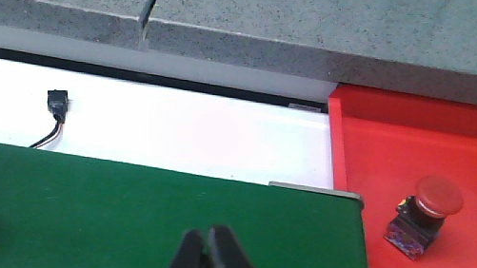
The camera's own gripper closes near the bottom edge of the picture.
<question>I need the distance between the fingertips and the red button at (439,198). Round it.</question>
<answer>13 inches</answer>
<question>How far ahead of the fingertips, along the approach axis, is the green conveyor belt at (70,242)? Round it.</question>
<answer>7 inches</answer>
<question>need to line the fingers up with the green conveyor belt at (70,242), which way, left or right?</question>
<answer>left</answer>
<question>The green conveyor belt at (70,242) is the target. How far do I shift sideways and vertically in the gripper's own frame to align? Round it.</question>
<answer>4 inches left / 5 inches down</answer>
